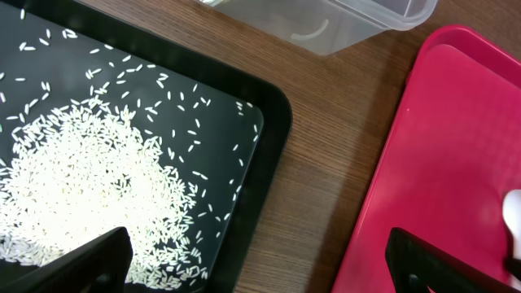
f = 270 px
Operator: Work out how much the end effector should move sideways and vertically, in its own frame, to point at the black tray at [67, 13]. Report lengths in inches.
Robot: left 4.9 inches; up 3.0 inches
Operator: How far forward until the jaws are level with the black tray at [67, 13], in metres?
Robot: 0.119 metres
